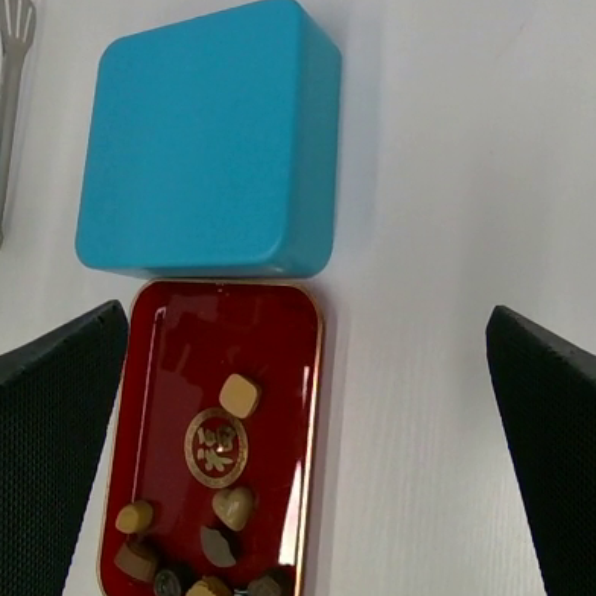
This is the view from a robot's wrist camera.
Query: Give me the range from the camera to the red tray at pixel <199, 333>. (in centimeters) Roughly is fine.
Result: 45 cm
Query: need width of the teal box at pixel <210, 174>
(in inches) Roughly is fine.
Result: 7 in
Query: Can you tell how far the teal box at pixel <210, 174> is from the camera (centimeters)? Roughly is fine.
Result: 39 cm
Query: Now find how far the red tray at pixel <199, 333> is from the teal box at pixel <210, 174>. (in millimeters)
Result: 127 mm
